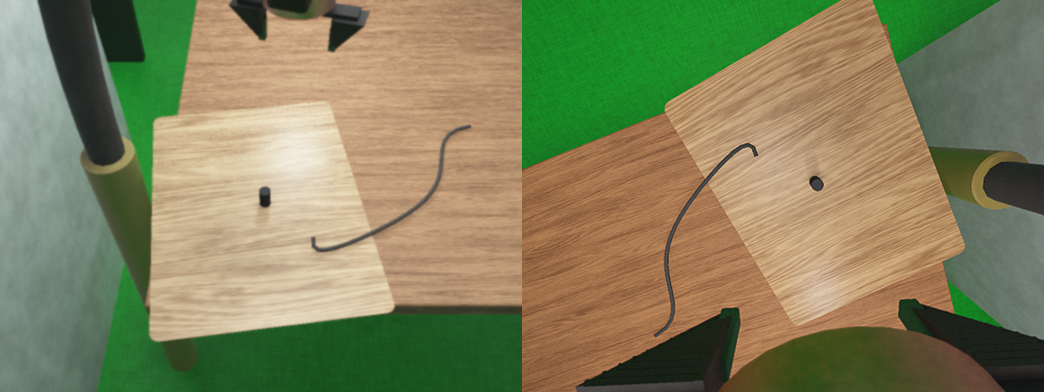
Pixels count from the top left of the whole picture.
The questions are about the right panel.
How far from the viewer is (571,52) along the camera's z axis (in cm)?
113.4

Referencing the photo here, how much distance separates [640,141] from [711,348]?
0.37m

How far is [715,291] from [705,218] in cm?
13.3

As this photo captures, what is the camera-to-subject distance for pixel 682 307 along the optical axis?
441 millimetres

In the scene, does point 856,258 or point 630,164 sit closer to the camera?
point 630,164

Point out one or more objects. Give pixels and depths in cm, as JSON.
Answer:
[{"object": "cap", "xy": [816, 183], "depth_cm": 36.2}]

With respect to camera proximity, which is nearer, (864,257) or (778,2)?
(864,257)

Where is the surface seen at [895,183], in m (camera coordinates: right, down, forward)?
(0.177, -0.020, 0.395)

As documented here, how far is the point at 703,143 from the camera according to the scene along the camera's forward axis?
37.6 centimetres

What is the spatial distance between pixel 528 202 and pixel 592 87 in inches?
41.54

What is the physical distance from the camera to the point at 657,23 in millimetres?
1113

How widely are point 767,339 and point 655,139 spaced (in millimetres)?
395

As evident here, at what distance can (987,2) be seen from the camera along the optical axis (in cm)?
111.5

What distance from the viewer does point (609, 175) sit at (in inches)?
15.18

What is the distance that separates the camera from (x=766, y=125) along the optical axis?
372 millimetres

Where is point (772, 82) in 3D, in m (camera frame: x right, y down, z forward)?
(-0.015, -0.163, 0.359)

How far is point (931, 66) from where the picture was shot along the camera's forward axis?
811 millimetres

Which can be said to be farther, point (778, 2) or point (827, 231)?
point (778, 2)
